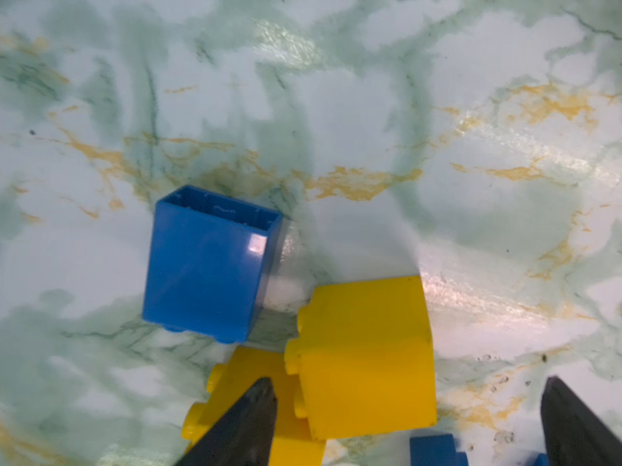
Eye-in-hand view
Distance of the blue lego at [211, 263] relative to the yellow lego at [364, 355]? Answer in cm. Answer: Roughly 5.3 cm.
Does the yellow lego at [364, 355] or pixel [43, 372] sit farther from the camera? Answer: Pixel [43, 372].
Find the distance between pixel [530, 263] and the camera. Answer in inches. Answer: Roughly 4.5 in.
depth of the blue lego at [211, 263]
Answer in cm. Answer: Roughly 11.8 cm.
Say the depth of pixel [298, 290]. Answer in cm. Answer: Roughly 13.6 cm.
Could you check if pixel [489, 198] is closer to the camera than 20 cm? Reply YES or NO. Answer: YES.
